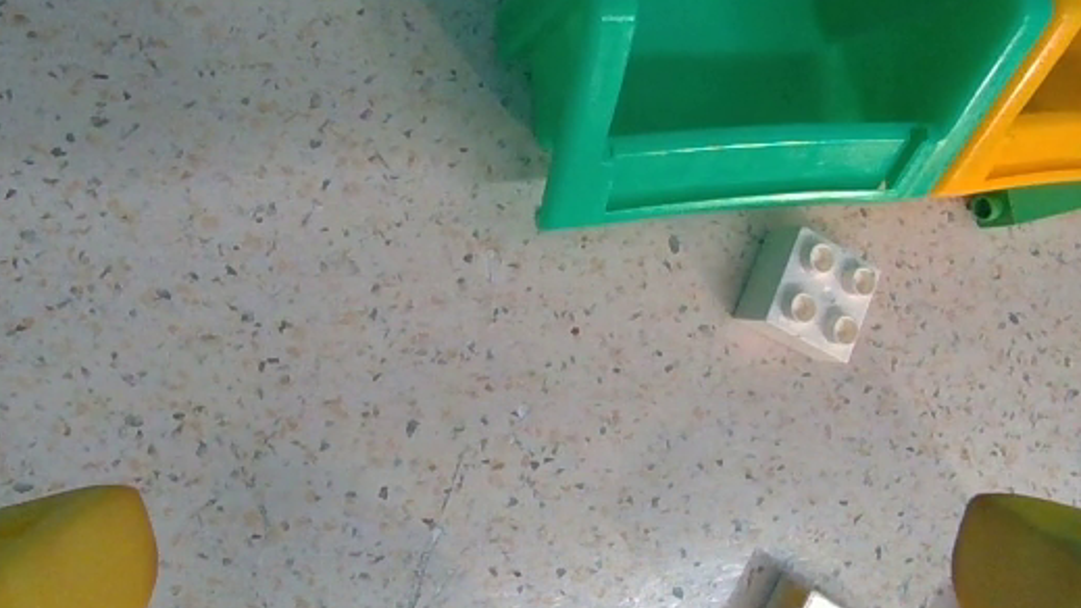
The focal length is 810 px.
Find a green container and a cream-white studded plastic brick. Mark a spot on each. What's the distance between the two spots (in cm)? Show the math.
Green container: at (777, 5), depth ≈ 26.3 cm
Cream-white studded plastic brick: at (811, 290), depth ≈ 24.3 cm
Difference in the image plane ≈ 9.2 cm
Depth difference = 26.3 - 24.3 = 2.0 cm
Distance = √(difference in the image plane² + depth difference²) = √(9.2² + 2.0²) = 9.4 cm
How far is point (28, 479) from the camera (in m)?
0.195
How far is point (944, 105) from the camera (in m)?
0.224
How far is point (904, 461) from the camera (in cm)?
27.1
